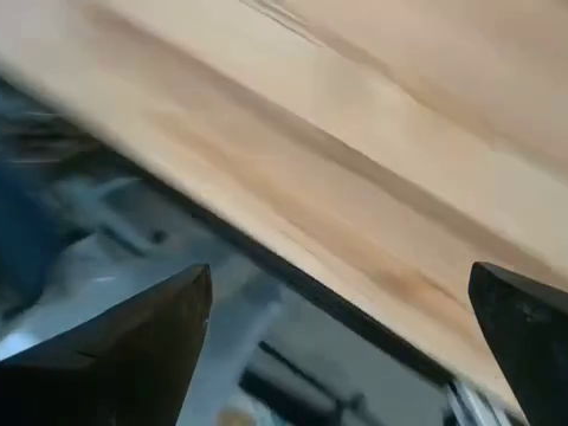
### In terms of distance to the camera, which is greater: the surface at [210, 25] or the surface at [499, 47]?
The surface at [210, 25]

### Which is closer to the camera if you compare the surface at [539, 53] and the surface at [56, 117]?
The surface at [539, 53]

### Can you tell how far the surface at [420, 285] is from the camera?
About 20.9 centimetres

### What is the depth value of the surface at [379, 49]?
About 16.0 centimetres

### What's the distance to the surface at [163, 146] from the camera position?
About 26.2 centimetres

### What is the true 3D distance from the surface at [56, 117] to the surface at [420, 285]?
About 29.7 centimetres

